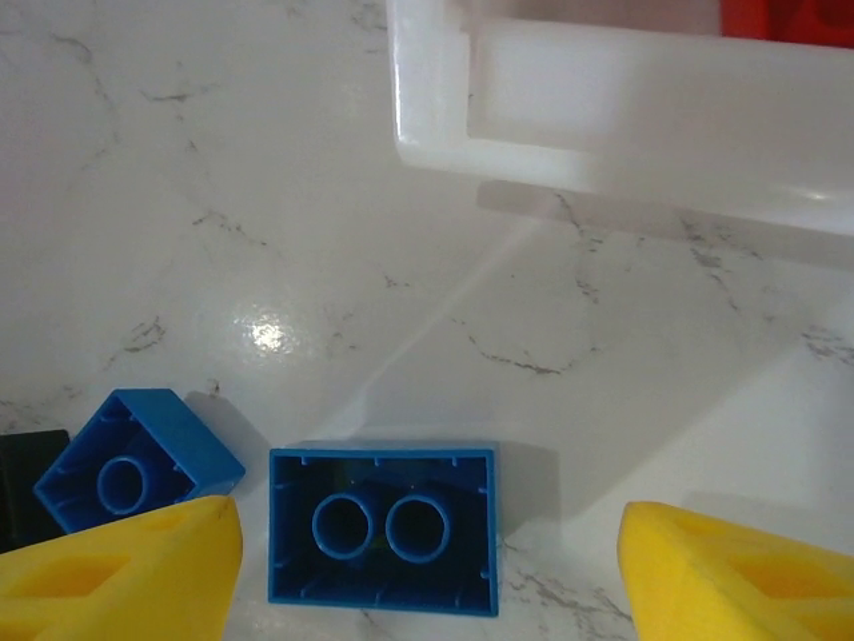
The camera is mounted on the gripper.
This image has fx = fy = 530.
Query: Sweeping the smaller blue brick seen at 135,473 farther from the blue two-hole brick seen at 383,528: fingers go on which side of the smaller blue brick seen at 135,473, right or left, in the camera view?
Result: right
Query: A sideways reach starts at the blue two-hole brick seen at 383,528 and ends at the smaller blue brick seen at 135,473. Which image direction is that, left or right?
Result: left
